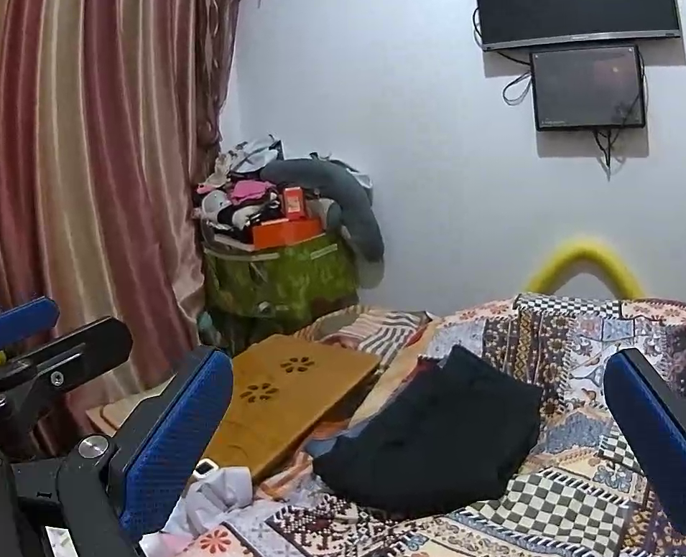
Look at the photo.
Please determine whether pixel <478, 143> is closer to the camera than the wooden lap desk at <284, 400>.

no

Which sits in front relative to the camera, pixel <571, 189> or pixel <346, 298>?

pixel <571, 189>

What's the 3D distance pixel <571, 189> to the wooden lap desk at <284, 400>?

122 centimetres

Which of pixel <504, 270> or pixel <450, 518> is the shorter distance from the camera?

pixel <450, 518>

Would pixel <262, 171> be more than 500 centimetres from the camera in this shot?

no

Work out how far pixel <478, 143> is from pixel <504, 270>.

51 centimetres

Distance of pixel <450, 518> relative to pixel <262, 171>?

175 centimetres

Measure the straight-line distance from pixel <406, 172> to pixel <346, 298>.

63 centimetres

